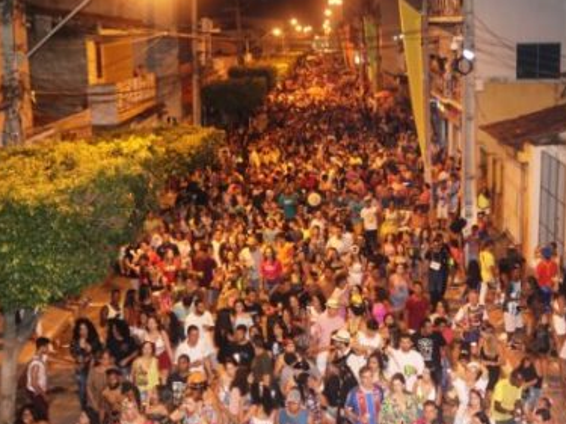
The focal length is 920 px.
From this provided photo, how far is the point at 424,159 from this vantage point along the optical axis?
2007cm

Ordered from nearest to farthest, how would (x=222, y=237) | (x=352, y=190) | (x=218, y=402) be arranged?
1. (x=218, y=402)
2. (x=222, y=237)
3. (x=352, y=190)

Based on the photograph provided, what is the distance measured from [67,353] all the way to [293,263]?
12.6ft

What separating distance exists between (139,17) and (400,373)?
2669 centimetres

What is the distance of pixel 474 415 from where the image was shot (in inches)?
339

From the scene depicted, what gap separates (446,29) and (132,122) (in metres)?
10.9

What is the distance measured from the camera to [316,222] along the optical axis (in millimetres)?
17780

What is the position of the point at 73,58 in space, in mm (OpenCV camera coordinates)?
(-6145, -4538, 27446)

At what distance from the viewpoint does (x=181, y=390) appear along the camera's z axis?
1097 centimetres

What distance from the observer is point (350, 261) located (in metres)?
15.0

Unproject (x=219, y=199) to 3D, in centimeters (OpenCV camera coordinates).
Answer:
(-146, -28, 2147)

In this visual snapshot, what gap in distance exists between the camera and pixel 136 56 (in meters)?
32.6

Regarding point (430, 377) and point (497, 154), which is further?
point (497, 154)

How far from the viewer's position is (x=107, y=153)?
14053 millimetres

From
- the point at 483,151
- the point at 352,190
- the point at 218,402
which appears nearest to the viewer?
the point at 218,402

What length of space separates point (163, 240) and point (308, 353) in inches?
243

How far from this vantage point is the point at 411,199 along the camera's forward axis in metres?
21.4

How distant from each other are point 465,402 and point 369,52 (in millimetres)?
35203

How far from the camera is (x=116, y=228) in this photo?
39.4 feet

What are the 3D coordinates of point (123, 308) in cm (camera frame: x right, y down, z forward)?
(-244, 148, 1440)

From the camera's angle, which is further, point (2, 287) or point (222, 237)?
point (222, 237)

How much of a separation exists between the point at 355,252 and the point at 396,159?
11.8 m

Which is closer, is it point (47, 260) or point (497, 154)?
point (47, 260)
